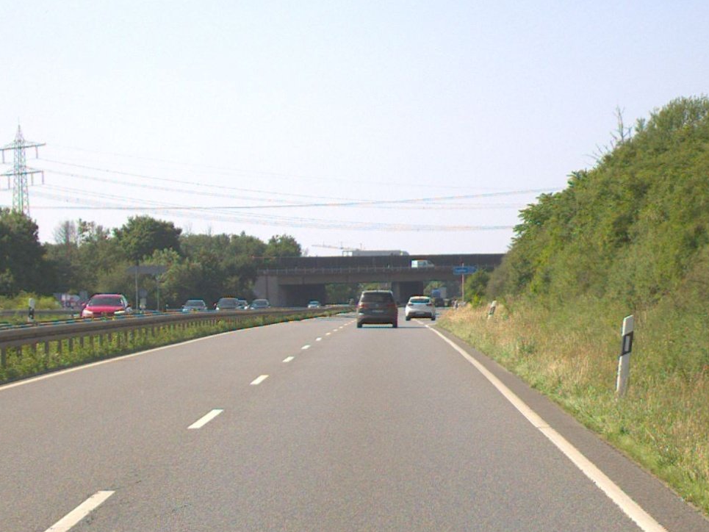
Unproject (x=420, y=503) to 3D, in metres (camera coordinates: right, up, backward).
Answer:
(0.46, -1.62, -17.26)

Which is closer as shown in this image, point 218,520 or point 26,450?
point 218,520

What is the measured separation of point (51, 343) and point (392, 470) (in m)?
29.4

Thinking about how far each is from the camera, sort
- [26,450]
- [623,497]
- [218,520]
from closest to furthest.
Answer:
[218,520]
[623,497]
[26,450]

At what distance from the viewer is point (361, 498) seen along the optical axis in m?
17.5

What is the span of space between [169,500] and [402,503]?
161 centimetres

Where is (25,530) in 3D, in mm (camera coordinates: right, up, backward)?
(-1987, -1582, -15203)

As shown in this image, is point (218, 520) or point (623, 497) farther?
point (623, 497)

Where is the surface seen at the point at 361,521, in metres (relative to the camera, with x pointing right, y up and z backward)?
(0.04, -1.62, -16.04)

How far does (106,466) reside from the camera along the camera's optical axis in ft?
68.1

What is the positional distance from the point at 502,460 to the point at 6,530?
23.0ft

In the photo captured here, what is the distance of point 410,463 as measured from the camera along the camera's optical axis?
68.5 feet

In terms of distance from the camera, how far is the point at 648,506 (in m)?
17.0

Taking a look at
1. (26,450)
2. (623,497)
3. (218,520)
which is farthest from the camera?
(26,450)

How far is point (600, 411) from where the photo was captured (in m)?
28.1

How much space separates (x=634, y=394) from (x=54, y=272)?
32370 mm

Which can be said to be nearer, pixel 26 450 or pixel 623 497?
pixel 623 497

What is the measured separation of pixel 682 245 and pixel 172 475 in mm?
40340

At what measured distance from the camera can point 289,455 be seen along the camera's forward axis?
21.8 m

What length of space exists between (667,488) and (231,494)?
3.20 meters

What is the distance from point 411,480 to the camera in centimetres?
1914

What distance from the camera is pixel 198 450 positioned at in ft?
74.2

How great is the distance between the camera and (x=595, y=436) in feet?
80.7
